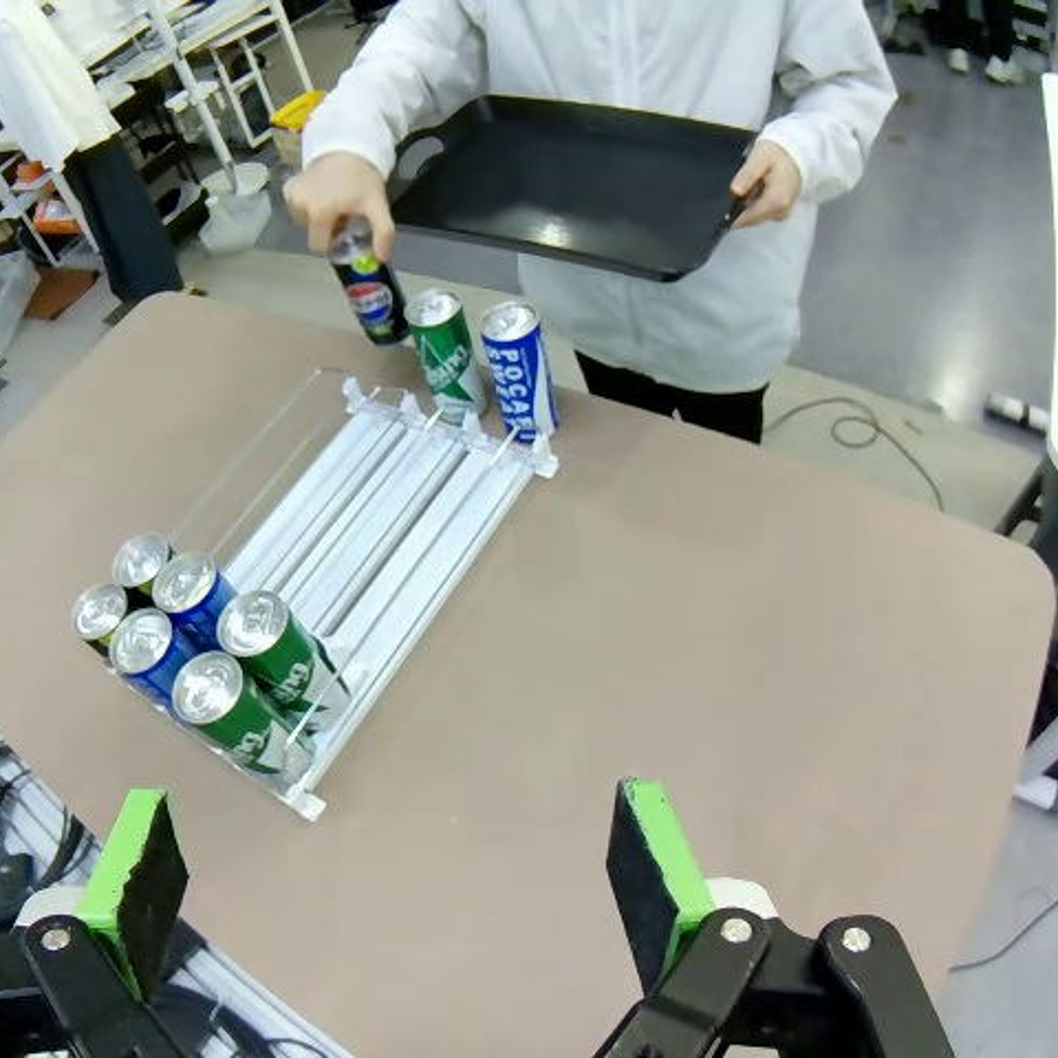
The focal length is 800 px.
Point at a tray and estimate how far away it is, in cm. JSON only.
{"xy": [611, 188], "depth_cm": 61.8}
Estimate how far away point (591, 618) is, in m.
0.62
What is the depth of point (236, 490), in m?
0.81
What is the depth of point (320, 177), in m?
0.60
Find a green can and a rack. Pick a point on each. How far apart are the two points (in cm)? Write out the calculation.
Green can: at (258, 629), depth ≈ 52.2 cm
Rack: at (360, 508), depth ≈ 74.2 cm
Gap in the image plane ≈ 10.6 cm
Depth gap = 74.2 − 52.2 = 22.0 cm
Total distance = √(gap in the image plane² + depth gap²) = √(10.6² + 22.0²) = 24.4 cm
